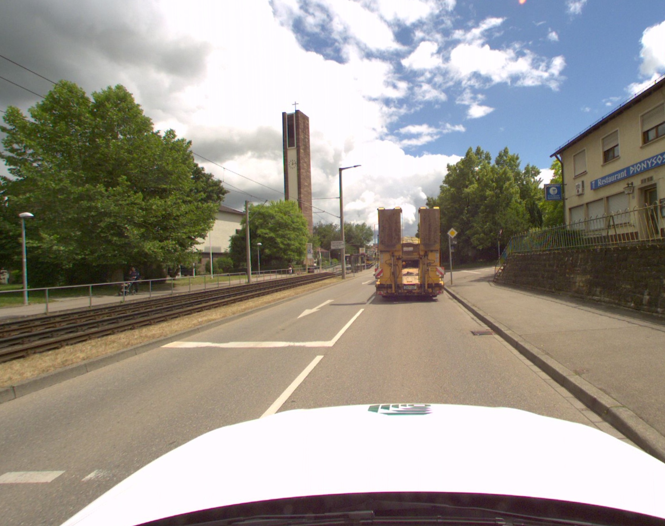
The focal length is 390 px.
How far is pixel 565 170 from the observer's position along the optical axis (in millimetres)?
21816

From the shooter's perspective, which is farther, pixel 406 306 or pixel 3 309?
pixel 3 309

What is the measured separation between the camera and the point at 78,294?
25.1 m

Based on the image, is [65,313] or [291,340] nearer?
[291,340]

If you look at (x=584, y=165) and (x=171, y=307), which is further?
(x=584, y=165)

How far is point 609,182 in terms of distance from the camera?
16972mm

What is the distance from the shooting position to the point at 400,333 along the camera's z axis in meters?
8.02

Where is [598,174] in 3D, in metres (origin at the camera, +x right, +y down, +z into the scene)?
(13.98, -4.58, 18.16)

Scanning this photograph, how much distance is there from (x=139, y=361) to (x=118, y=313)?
10104 mm

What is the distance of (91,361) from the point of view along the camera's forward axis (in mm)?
6362

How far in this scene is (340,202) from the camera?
3384cm

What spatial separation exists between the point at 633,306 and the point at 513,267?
9.47 metres

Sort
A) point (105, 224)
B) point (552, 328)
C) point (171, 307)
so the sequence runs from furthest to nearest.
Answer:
point (105, 224) > point (171, 307) > point (552, 328)

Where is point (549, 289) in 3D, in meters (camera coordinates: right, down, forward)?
(7.74, 0.95, 12.66)

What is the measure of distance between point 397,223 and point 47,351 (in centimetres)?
980

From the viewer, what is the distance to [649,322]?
644cm

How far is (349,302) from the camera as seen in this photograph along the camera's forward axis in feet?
47.9

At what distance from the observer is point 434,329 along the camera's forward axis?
8.24 metres

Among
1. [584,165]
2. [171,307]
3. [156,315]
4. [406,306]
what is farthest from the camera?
[584,165]

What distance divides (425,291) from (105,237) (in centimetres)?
2285

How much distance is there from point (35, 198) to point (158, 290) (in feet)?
28.3

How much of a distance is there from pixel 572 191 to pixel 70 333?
24061 mm

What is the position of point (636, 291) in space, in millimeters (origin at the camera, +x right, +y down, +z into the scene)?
(6954, 660, 7807)
